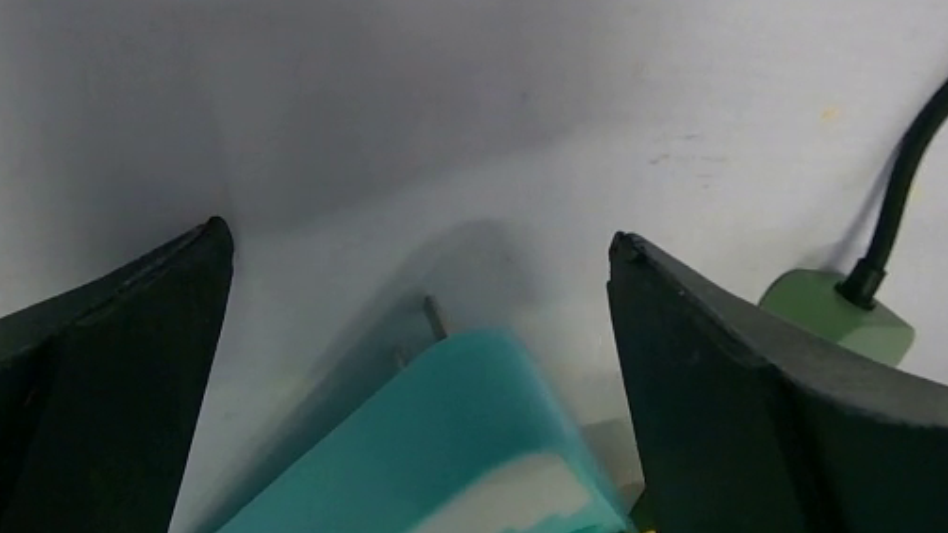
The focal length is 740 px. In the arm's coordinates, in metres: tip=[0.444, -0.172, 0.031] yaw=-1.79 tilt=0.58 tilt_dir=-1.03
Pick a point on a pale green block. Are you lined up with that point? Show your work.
Pale green block: pixel (803, 298)
Spot straight below the gripper: (386, 201)
Gap right in the picture ≈ 0.139 m
Gap up in the picture ≈ -0.068 m
Picture right, in the arm's axes = (cos(yaw), sin(yaw)) = (cos(-1.79), sin(-1.79)) = (-0.217, -0.976)
Picture up, in the arm's axes = (-sin(yaw), cos(yaw)) = (0.976, -0.217)
Move = gap right · picture right + gap up · picture up = 0.139 · (-0.217, -0.976) + (-0.068) · (0.976, -0.217) = (-0.097, -0.121) m
Goal = tip + move = (0.444, -0.172) + (-0.097, -0.121) = (0.347, -0.293) m
Length of the move = √((-0.097)² + (-0.121)²) = 0.155 m
Lined up (within 0.02 m)? 0.155 ≥ 0.02, so no
